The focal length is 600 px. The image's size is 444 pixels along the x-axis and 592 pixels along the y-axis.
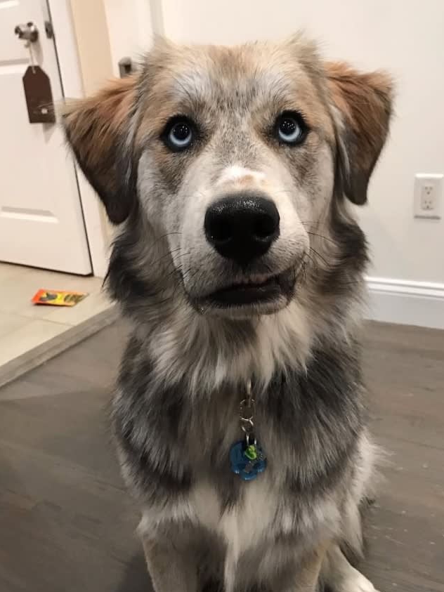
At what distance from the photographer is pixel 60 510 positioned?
156 cm

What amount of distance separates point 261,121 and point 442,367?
1.43 m

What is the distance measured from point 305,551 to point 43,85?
262cm

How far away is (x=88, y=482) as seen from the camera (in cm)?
165

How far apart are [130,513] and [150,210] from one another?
854 millimetres

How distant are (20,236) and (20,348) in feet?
3.80

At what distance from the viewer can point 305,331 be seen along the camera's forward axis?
3.38ft

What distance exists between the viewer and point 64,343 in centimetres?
248

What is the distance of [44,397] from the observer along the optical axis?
82.8 inches

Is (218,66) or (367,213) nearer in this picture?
(218,66)

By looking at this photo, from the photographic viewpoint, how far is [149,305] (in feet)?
3.48

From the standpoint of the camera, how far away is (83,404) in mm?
2047

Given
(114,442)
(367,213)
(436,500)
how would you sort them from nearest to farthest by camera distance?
(114,442), (436,500), (367,213)

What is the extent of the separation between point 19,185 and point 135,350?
2.51m

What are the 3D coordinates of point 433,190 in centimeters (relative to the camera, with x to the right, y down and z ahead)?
(80, -40, 225)

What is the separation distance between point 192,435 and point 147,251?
13.1 inches

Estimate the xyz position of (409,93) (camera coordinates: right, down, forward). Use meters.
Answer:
(0.69, -0.75, 2.19)

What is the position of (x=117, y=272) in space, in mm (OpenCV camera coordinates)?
(-192, -43, 1105)

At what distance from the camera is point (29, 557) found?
142cm

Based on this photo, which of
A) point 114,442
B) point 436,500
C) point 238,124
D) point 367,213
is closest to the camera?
point 238,124

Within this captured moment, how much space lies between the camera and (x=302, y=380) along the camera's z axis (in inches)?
40.8

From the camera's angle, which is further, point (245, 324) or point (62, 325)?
point (62, 325)

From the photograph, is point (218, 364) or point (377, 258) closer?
point (218, 364)
